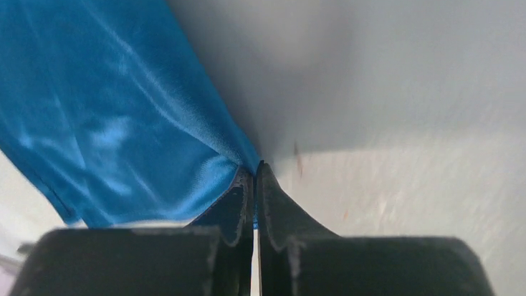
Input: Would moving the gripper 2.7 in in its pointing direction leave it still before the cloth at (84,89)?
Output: no
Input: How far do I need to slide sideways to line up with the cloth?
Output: 3.8 in to the left
